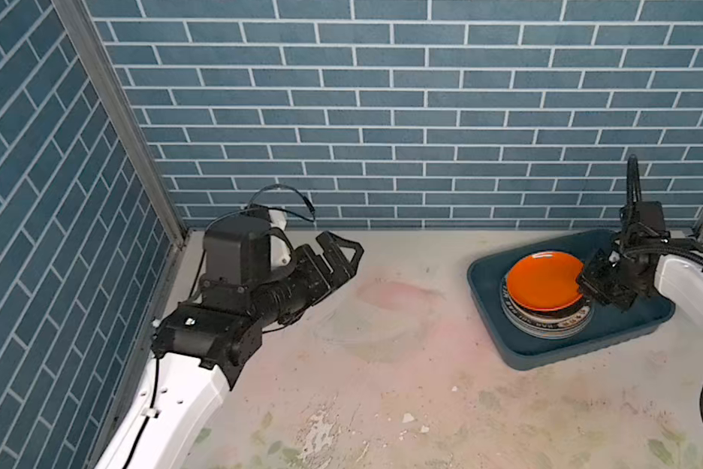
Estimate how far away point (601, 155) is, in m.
1.131
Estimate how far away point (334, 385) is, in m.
1.000
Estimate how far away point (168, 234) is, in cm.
126.3
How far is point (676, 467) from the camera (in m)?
0.906
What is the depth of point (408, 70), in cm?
98.8
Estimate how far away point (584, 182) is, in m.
1.184
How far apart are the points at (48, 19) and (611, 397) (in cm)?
111.4
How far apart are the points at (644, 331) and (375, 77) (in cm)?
68.4
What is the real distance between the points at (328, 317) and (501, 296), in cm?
34.3
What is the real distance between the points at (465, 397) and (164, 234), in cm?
78.1
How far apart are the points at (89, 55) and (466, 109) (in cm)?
66.7
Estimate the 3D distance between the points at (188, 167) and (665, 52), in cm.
94.6
